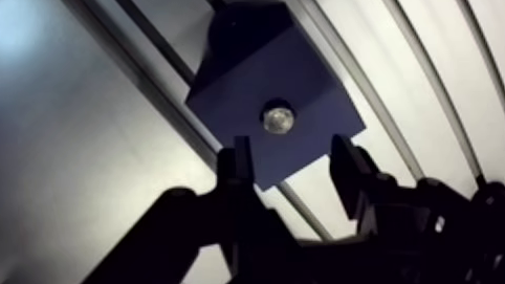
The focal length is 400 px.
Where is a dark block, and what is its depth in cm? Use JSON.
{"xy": [263, 66], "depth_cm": 20.9}
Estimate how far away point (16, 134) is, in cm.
31.1
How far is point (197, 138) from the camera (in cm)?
30.7
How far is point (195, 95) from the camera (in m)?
0.219
